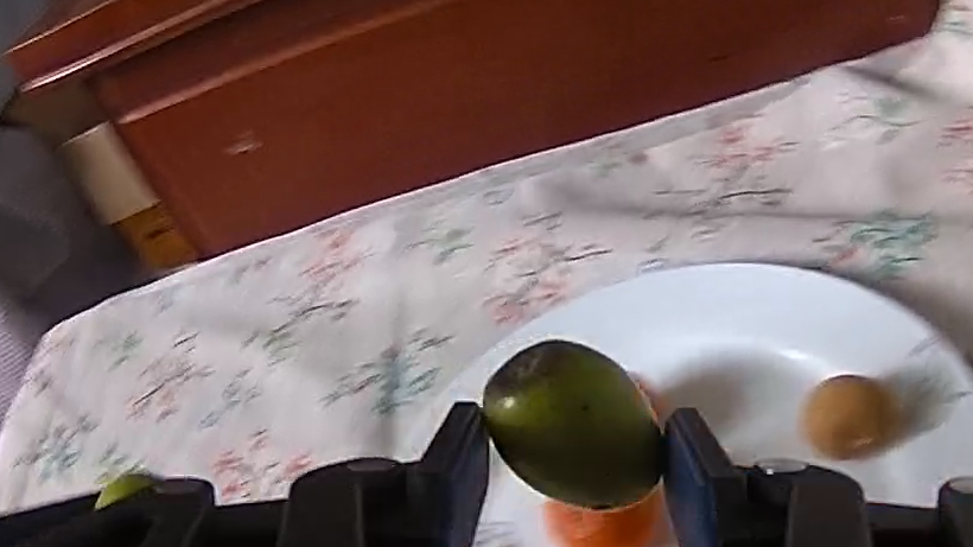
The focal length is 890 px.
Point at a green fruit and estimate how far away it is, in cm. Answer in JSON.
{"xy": [572, 425], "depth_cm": 13.6}
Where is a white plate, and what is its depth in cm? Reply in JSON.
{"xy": [731, 339], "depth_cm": 31.3}
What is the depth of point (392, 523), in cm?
9.6
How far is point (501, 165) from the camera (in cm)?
43.1
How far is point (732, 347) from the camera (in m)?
0.311
